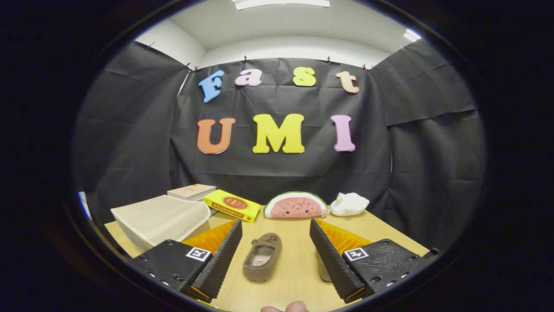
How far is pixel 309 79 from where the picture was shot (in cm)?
95.5

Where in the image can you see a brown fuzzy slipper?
(262, 257)

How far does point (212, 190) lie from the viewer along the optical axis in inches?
28.27

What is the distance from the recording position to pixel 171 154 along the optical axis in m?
0.914

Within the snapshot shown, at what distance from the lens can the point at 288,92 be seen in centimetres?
95.6

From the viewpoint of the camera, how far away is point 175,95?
869 mm

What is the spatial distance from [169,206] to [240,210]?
1.083ft

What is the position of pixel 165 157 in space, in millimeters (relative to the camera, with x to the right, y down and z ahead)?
(-962, -3, 857)

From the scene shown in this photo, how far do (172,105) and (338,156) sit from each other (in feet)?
4.834

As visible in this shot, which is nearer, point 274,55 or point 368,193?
point 368,193

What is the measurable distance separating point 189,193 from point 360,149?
114.3 centimetres

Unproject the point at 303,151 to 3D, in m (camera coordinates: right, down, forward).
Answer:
(0.148, -0.056, 0.937)

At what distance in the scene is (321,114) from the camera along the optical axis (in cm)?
94.4

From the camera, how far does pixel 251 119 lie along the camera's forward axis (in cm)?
95.8

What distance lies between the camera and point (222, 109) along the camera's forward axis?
38.17 inches

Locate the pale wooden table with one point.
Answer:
(298,277)

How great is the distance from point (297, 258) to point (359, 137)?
974mm
